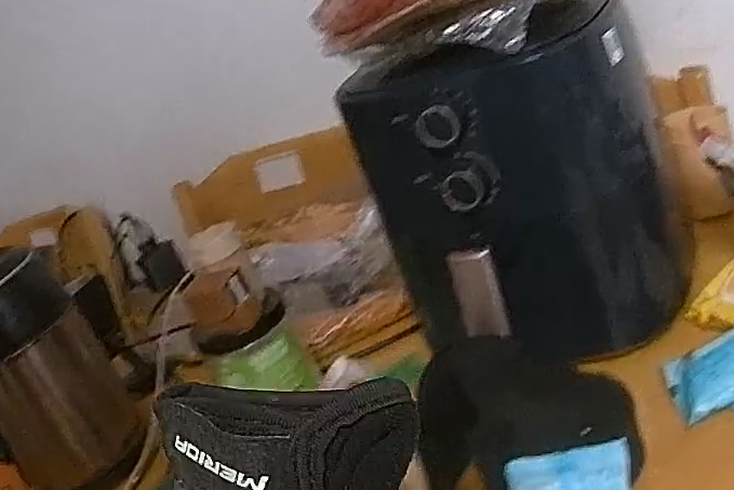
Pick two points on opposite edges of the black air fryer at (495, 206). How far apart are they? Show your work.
Physical span ≈ 23.5 cm
Opposite edges: (392, 244), (660, 148)
Apparent span = √((660 - 392)² + (244 - 148)²) = 285 px
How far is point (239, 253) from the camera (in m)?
0.722
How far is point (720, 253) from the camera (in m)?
0.713
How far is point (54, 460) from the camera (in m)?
0.780
